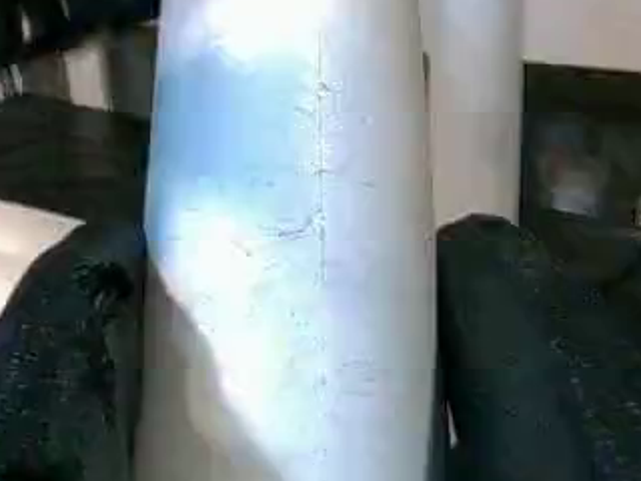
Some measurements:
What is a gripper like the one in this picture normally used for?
Grasping and holding objects.

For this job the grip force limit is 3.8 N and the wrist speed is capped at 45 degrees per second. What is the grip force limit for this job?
The grip force limit is 3.8 N.

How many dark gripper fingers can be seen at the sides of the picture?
There are two dark gripper fingers.

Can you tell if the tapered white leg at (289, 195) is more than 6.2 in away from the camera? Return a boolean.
false

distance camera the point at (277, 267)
about 3.6 in

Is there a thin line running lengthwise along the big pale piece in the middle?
Yes, a thin line runs along its length.

